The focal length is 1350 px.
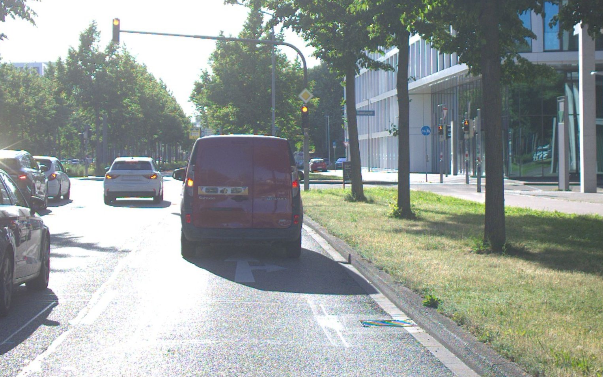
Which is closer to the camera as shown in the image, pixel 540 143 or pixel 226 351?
pixel 226 351

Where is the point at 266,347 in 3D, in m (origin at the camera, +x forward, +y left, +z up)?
(10.30, 0.27, -1.20)

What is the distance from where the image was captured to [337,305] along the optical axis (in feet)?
44.1

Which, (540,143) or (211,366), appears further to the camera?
(540,143)

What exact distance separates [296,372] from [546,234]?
538 inches

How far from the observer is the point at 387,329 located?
11.7 m

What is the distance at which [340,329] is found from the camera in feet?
38.0

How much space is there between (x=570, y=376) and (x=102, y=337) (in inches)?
160

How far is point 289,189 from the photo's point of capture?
61.8ft

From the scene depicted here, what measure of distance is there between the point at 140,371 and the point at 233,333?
6.76 feet

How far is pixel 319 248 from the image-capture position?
20679mm

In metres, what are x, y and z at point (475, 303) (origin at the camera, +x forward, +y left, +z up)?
(11.91, -1.53, -1.01)

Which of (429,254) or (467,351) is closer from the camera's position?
(467,351)

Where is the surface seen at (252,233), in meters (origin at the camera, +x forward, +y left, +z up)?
(18.78, 0.69, -0.62)

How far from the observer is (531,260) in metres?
17.0

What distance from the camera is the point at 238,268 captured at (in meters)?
16.9

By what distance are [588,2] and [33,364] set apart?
1340cm

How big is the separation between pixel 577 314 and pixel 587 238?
9965 mm

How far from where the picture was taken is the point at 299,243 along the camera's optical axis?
19.4 metres

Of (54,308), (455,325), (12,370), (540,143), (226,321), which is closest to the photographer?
(12,370)

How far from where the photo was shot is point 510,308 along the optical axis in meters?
11.5

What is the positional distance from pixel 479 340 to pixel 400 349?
27.4 inches

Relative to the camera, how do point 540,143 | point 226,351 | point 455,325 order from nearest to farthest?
point 226,351 → point 455,325 → point 540,143
